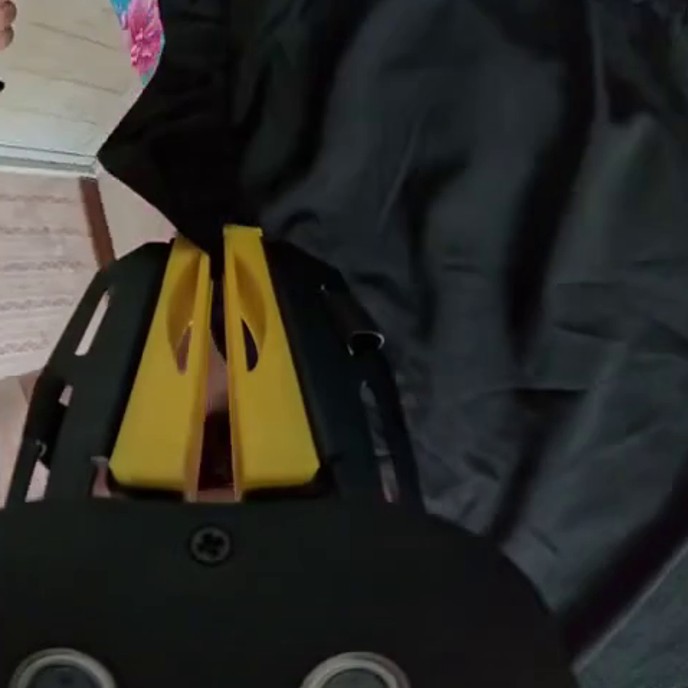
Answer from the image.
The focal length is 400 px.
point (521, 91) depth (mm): 168
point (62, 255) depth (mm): 1260
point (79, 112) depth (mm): 1069
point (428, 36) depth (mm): 173
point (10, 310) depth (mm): 1055
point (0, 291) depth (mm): 1028
